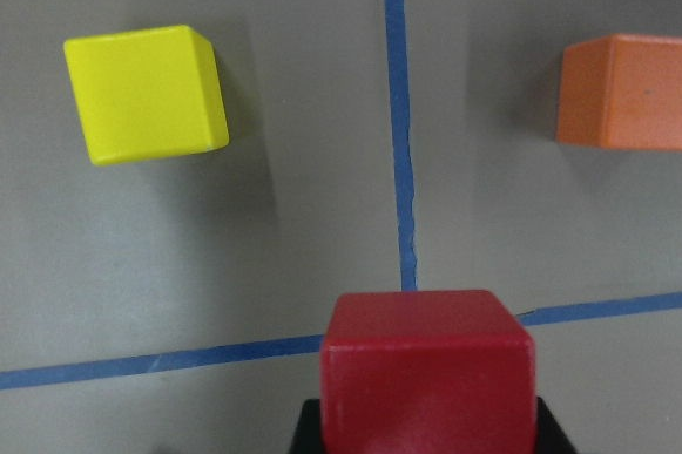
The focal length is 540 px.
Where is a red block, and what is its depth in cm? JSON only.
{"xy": [429, 371], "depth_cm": 12.7}
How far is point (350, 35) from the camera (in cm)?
26.7
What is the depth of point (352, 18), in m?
0.265
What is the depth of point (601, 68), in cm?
24.2
